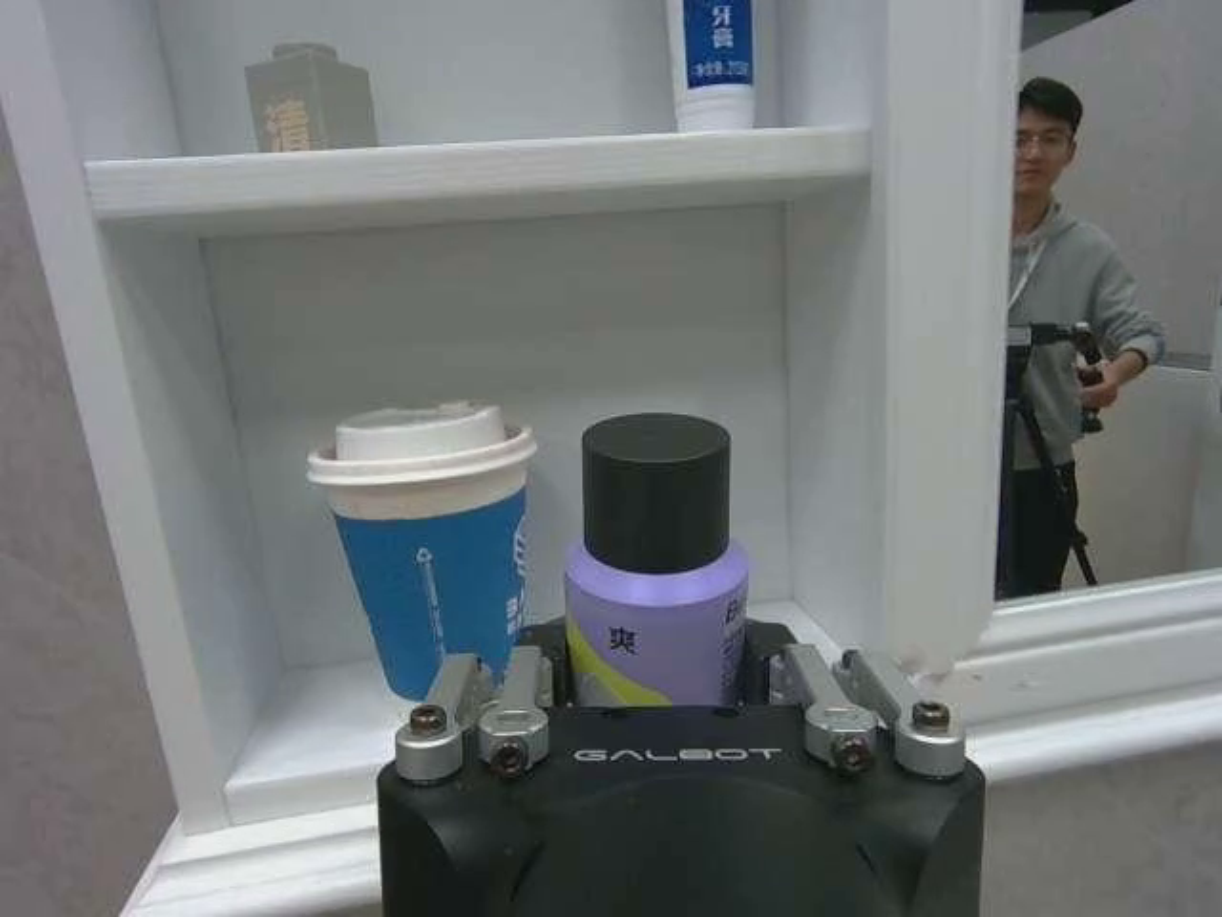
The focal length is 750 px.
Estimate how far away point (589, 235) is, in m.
0.337
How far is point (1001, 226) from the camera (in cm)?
25.3
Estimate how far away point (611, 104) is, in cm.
31.8
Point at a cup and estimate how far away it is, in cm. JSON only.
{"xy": [424, 545], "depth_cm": 27.1}
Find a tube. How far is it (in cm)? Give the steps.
Pixel: (711, 58)
Edge pixels: (673, 66), (754, 64)
Span in pixels = √((754 − 673)² + (66 − 64)²) = 81 px
True span ≈ 3.1 cm
Depth = focal length × true span ÷ span in pixels = 750 × 3.1 ÷ 81 = 28.7 cm
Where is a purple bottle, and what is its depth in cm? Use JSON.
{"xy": [653, 575], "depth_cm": 17.1}
